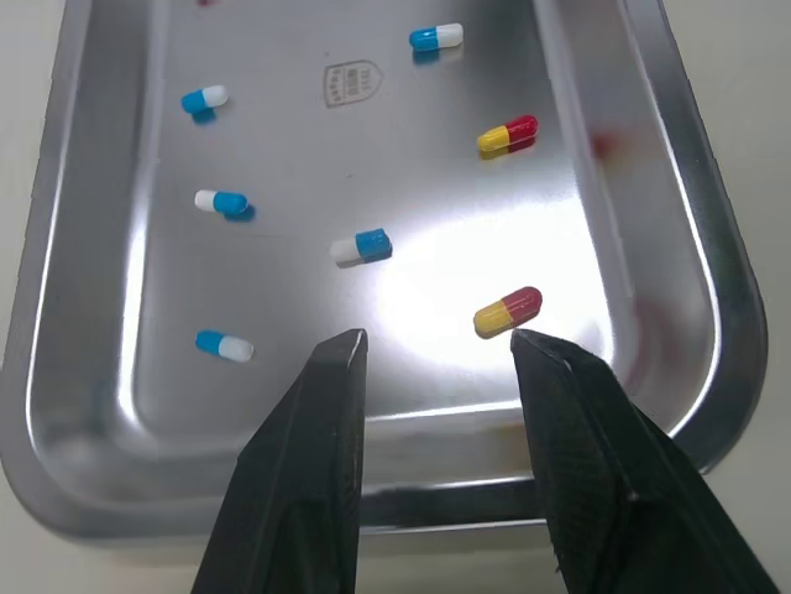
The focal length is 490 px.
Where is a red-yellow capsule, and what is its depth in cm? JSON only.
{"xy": [507, 313], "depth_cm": 14.1}
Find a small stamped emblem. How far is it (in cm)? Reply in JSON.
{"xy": [349, 84], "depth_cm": 18.5}
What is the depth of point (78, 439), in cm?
14.7
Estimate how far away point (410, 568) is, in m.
0.131
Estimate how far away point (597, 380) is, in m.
0.073
